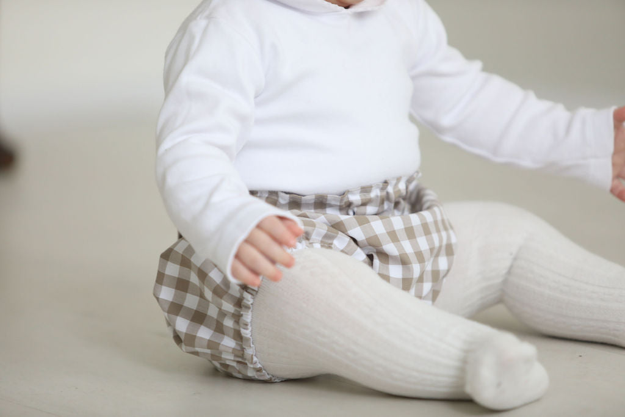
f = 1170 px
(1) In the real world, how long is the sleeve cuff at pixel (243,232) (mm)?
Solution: Roughly 68 millimeters at its longest.
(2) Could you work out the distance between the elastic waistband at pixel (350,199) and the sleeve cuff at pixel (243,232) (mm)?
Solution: Just about 222 millimeters.
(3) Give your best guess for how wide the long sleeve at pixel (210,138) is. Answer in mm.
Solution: Approximately 81 millimeters.
